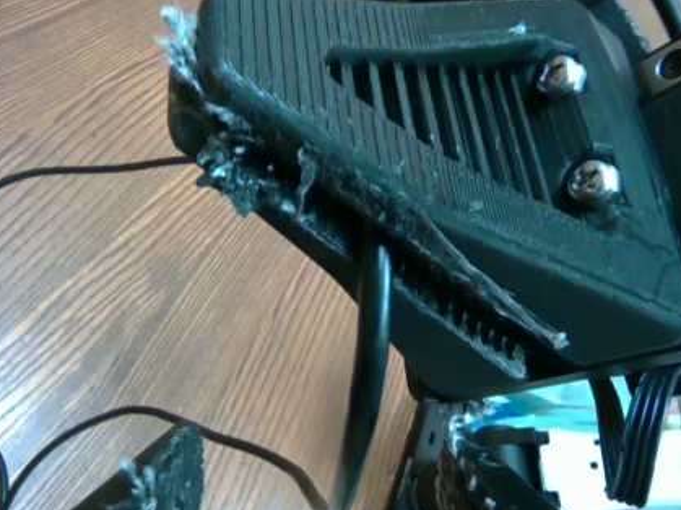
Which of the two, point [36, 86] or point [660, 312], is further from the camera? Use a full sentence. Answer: For point [36, 86] versus point [660, 312], the deeper object is point [36, 86].
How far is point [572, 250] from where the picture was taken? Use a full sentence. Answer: Point [572, 250] appears at a camera distance of 74 millimeters.
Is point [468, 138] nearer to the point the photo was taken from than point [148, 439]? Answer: Yes.
